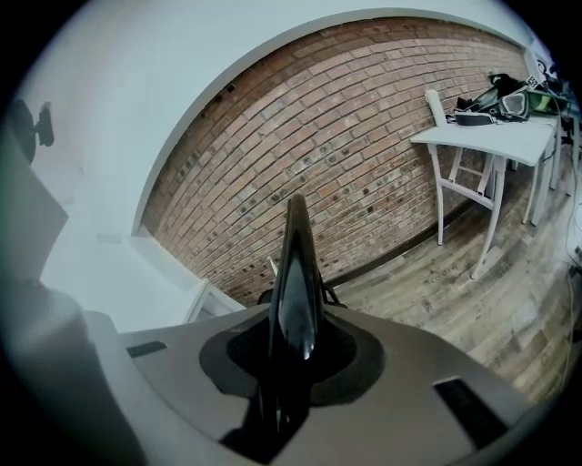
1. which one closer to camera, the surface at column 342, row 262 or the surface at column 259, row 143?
the surface at column 259, row 143
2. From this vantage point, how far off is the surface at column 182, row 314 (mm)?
599 mm
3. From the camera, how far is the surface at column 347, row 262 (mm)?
931 mm
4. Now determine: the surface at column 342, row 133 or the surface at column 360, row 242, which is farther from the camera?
the surface at column 360, row 242
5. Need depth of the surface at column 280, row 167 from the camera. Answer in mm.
617 mm
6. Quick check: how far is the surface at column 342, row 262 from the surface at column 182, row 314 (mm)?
1077 mm
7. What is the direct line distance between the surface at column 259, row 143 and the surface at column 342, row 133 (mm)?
384 mm
